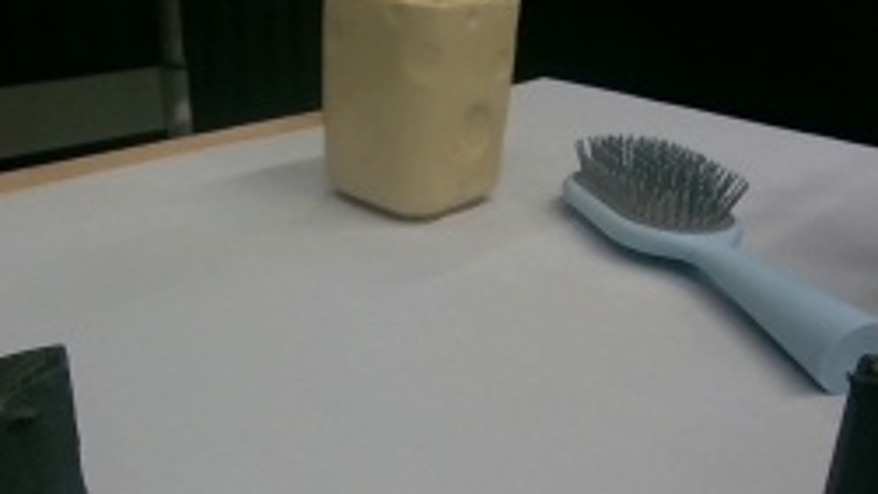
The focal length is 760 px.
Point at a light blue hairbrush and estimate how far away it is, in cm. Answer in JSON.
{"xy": [652, 190], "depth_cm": 38.6}
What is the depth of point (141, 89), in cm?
178.8
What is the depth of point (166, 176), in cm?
46.9
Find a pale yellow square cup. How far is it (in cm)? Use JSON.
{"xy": [421, 33], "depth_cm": 36.4}
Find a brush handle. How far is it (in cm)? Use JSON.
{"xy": [827, 331], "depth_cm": 28.1}
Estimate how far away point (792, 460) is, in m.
0.248
